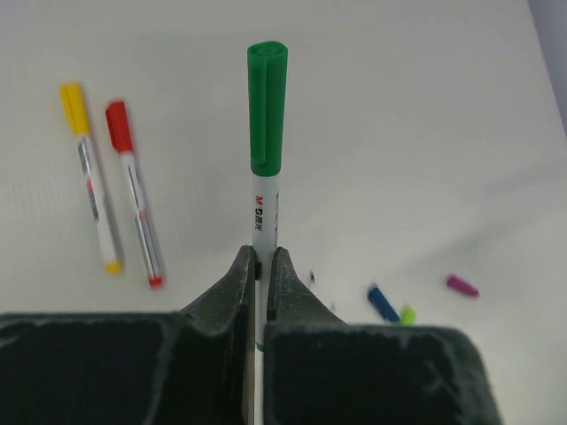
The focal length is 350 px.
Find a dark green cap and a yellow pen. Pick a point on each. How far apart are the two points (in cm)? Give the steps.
Dark green cap: pixel (268, 55), depth ≈ 9.9 cm
Yellow pen: pixel (73, 104), depth ≈ 24.3 cm
Difference in the image plane ≈ 14.7 cm
Depth difference = 24.3 - 9.9 = 14.4 cm
Straight-line distance = sqrt(difference in the image plane^2 + depth difference^2) = sqrt(14.7^2 + 14.4^2) = 20.6 cm
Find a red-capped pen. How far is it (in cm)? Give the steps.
Pixel: (117, 117)
Edge pixels: (113, 101), (153, 287)
Apparent size = sqrt((153 - 113)^2 + (287 - 101)^2) = 190 px
Actual size ≈ 14.0 cm
Depth = focal length * actual size / apparent size = 350 * 14.0 / 190 = 25.8 cm
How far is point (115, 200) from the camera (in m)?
0.252
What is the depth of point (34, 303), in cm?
22.1
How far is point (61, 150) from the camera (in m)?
0.243
